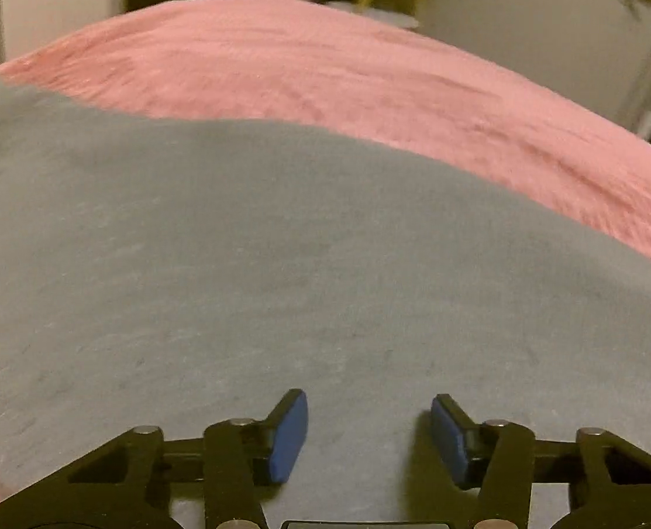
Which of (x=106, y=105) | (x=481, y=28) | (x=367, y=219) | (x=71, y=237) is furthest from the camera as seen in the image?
(x=481, y=28)

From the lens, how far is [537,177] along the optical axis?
0.28 m

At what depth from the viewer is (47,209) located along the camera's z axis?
186 mm

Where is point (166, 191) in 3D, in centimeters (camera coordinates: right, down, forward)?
(-8.0, -3.7, 20.8)

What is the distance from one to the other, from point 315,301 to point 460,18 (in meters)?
1.82

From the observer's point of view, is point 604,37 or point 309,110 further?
point 604,37

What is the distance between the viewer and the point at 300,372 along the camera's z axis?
0.492ft

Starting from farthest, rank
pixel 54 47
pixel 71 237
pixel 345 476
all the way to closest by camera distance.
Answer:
1. pixel 54 47
2. pixel 71 237
3. pixel 345 476

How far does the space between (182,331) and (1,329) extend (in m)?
0.08

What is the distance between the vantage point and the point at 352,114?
296 millimetres

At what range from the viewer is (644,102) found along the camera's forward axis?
1.29 meters

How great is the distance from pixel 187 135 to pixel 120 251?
0.10 m

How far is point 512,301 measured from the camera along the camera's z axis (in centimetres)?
18.9

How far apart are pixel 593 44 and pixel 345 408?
1.85m

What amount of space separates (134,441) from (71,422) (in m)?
0.05

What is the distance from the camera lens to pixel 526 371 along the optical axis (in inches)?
6.18

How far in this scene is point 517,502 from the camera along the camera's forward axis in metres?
0.06

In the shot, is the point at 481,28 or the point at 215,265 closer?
the point at 215,265

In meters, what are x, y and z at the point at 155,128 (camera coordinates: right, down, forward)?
(-0.106, -0.085, 0.249)

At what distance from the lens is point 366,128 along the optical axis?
28.4 cm

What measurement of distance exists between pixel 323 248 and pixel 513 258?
98mm

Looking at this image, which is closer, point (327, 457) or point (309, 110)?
point (327, 457)

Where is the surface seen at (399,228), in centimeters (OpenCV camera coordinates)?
(3.6, -1.8, 21.1)
